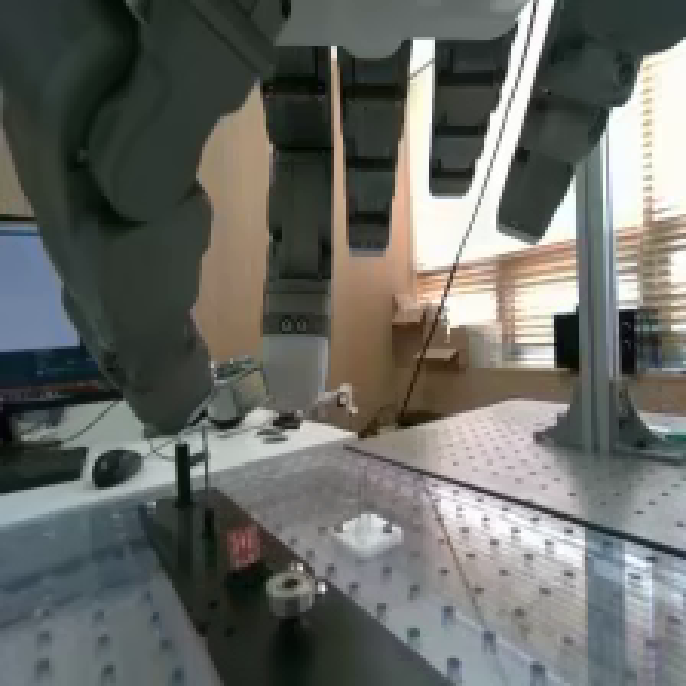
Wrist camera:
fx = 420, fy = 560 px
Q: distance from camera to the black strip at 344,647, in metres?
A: Approximately 0.184 metres.
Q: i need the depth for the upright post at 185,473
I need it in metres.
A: I'd estimate 0.362 metres.
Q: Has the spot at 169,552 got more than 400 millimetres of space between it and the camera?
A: no
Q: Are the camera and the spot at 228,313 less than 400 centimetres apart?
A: yes
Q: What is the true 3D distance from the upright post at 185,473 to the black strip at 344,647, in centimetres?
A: Estimated: 22.6 centimetres.
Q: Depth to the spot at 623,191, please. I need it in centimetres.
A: I'd say 237.5 centimetres.
